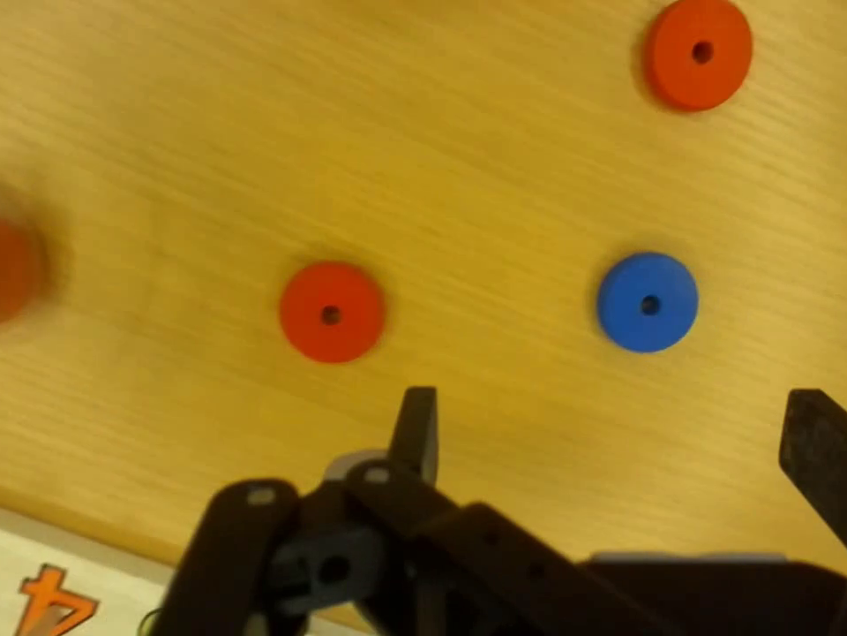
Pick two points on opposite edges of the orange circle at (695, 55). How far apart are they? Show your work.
Actual span ~ 3.7 cm
Endpoints: (645, 55), (752, 55)
Span in the image = 752 - 645 = 107 px
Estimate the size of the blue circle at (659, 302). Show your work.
Actual span ~ 3.8 cm
Endpoints: (597, 302), (698, 302)
Span in the image = 698 - 597 = 101 px
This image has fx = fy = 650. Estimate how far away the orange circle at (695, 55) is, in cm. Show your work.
Depth = focal length * actual span / span in the image = 650 * 3.7 / 107 = 22.5 cm
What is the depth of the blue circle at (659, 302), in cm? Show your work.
Depth = focal length * actual span / span in the image = 650 * 3.8 / 101 = 24.5 cm
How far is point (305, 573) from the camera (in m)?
0.110
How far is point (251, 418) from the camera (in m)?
0.252
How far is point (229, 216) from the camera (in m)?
0.231
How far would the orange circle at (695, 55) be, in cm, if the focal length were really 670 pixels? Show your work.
Depth = focal length * actual span / span in the image = 670 * 3.7 / 107 = 23.2 cm
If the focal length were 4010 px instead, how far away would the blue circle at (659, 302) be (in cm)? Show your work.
Depth = focal length * actual span / span in the image = 4010 * 3.8 / 101 = 150.9 cm
